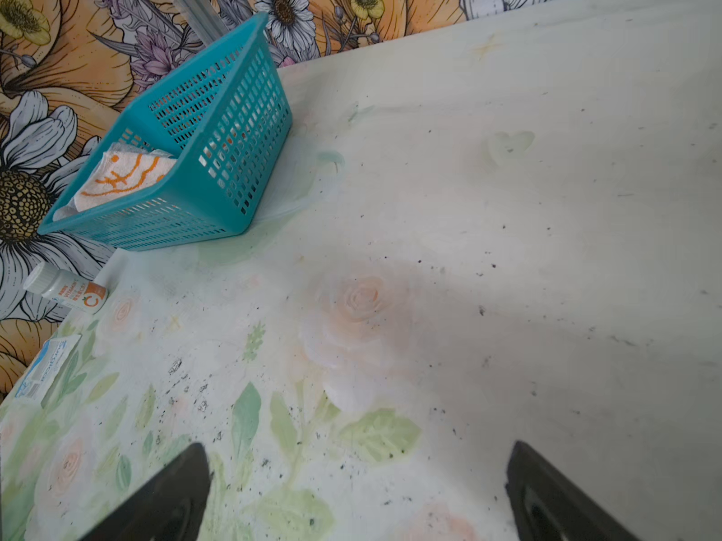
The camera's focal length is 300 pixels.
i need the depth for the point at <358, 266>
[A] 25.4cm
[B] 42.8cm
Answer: [A]
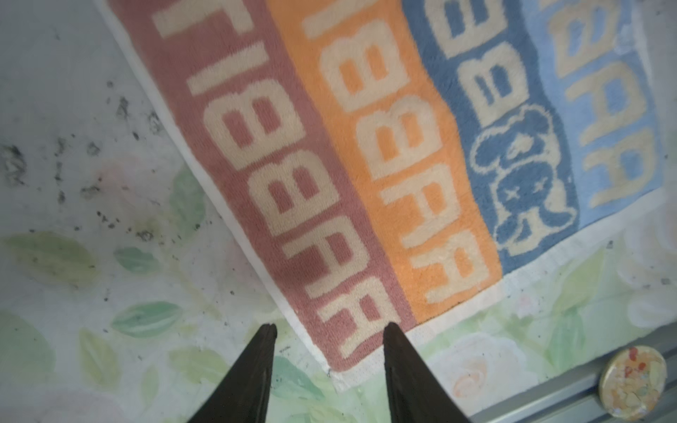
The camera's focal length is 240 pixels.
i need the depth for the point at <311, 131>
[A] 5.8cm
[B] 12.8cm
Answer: [B]
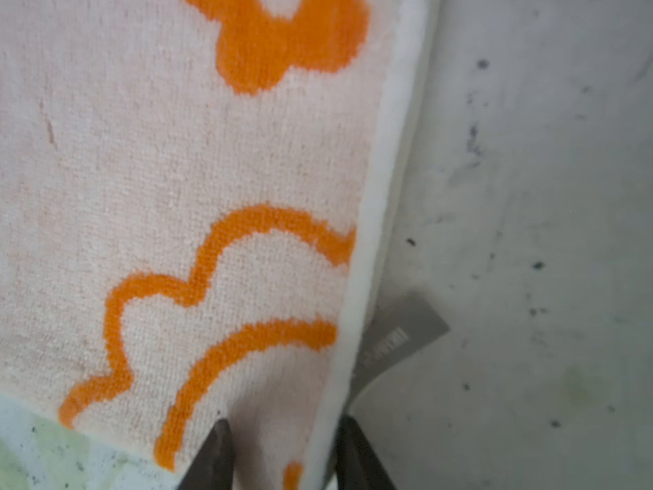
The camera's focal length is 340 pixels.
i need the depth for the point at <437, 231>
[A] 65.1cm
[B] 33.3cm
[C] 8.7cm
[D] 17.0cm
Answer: [C]
